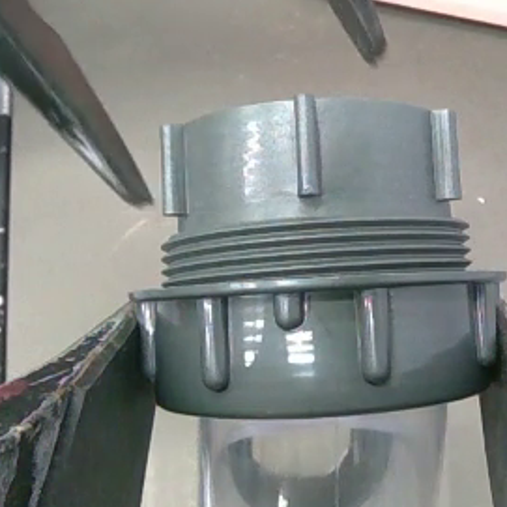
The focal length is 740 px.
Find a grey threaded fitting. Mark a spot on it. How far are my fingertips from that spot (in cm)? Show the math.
Where the fingertips would meet: pixel (323, 319), depth ≈ 14.9 cm
Grey threaded fitting: pixel (318, 296), depth ≈ 10.8 cm
Ahead = object depth - fingertip depth = 10.8 - 14.9 = -4.1 cm
Right of the fingertips ≈ 0.0 cm
Down from the fingertips ≈ -0.9 cm
Straight-line distance = sqrt(ahead^2 + right^2 + down^2) = sqrt((-4.1)^2 + 0.0^2 + (-0.9)^2) = 4.2 cm
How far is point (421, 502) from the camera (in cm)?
12.1
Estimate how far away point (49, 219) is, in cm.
43.5
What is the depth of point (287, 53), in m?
0.504
